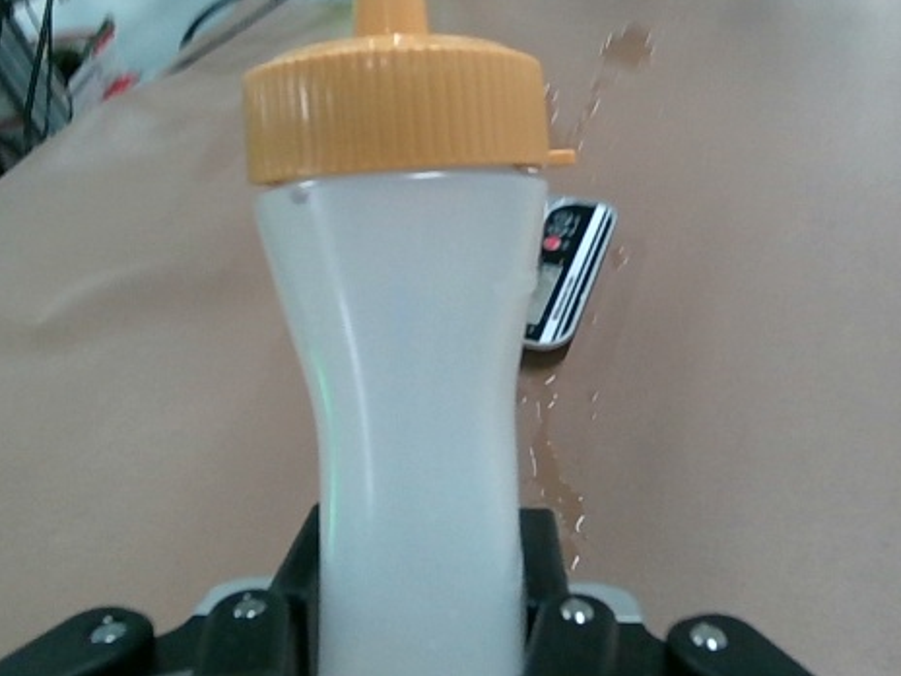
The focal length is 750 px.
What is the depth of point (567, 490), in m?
0.42
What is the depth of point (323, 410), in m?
0.10
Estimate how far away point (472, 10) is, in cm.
90.4
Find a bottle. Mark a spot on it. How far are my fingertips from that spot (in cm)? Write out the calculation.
Where the fingertips would meet: pixel (436, 550), depth ≈ 16.4 cm
Bottle: pixel (397, 136), depth ≈ 9.3 cm
Forward = object depth - fingertip depth = 9.3 - 16.4 = -7.1 cm
Right of the fingertips ≈ 0.0 cm
Down from the fingertips ≈ -7.7 cm
Straight-line distance = √(forward² + right² + down²) = √((-7.1)² + 0.0² + (-7.7)²) = 10.5 cm
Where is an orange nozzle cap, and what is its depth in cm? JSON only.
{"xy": [397, 98], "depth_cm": 9.3}
